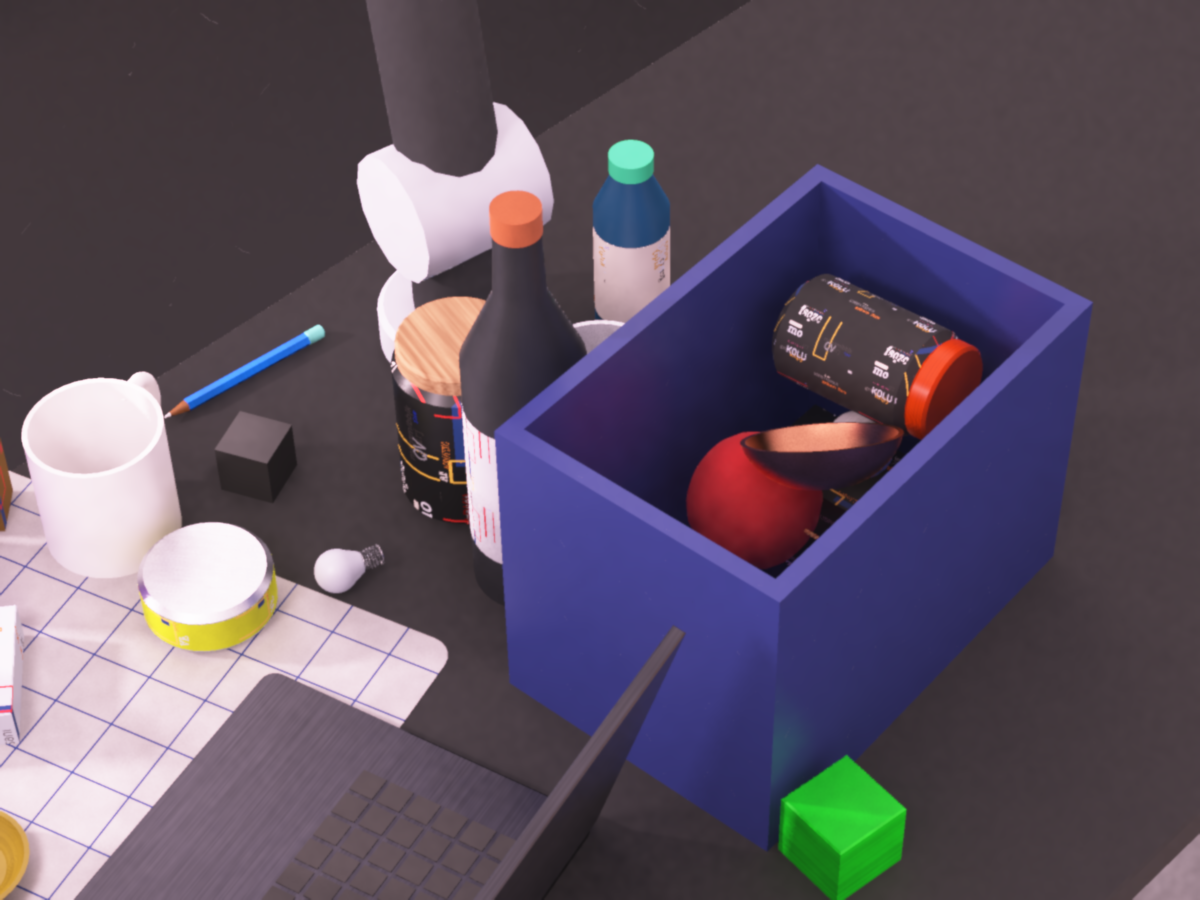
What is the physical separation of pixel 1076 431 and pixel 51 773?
706 millimetres

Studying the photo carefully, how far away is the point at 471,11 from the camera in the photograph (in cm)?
168.4

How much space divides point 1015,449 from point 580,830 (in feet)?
1.11

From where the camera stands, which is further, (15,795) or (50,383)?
(50,383)

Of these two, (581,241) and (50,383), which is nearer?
(581,241)

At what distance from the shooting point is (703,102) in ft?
6.73

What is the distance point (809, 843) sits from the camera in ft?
5.00

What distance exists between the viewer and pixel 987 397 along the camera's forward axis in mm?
1509

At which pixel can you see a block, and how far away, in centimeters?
[256,457], 174.0 centimeters

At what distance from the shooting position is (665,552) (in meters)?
1.45

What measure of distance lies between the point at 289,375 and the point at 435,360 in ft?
0.70

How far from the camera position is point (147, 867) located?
154.5cm

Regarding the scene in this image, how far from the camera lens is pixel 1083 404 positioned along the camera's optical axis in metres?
1.82

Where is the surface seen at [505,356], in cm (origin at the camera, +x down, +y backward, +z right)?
(-5.4, -155.2, -5.5)

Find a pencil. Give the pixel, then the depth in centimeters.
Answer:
(248,370), 184.0 centimeters

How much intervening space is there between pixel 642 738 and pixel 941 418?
0.856ft

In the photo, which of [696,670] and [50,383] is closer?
[696,670]

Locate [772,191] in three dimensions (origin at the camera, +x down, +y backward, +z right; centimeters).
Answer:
(-19.0, -197.7, 12.7)

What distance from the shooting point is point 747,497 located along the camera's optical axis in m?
1.59
